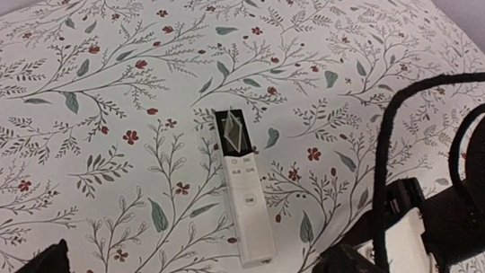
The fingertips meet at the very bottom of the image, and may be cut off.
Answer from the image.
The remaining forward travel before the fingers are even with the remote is 13.4 cm.
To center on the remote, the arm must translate right.
